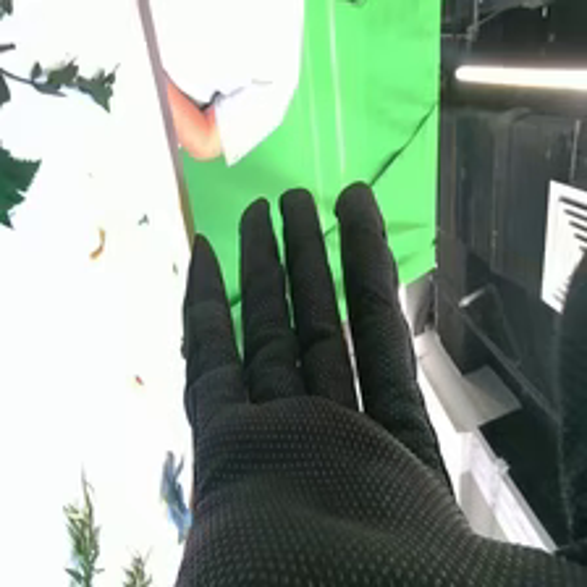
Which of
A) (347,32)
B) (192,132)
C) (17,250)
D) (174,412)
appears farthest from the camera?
(347,32)

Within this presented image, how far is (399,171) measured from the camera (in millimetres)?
1435

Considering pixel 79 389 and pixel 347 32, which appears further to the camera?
pixel 347 32

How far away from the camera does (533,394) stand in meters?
2.31

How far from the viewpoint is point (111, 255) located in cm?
23.8

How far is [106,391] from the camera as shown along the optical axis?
8.18 inches

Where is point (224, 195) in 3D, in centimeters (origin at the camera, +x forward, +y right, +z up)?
(131.9, -32.3, 24.1)

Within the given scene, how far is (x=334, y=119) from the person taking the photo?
4.295 ft

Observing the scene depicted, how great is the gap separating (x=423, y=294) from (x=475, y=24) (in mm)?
1486

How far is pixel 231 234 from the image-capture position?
137.1cm

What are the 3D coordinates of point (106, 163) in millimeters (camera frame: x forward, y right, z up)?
(251, -162, 61)

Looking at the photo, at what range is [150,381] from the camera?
0.891ft

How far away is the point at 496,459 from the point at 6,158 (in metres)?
3.22

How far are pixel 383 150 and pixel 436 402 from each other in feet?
7.14

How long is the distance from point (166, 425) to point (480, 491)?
10.652ft

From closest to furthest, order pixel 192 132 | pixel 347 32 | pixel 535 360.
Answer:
pixel 192 132
pixel 347 32
pixel 535 360

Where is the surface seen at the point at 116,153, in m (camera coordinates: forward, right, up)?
(0.271, -0.166, 0.072)

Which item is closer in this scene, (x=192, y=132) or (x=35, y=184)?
(x=35, y=184)

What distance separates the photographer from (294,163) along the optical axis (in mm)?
1321

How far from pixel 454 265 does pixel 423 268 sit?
1246 mm

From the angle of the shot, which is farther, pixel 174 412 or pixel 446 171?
pixel 446 171

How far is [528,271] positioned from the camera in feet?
6.42

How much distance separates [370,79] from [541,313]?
5.888 feet
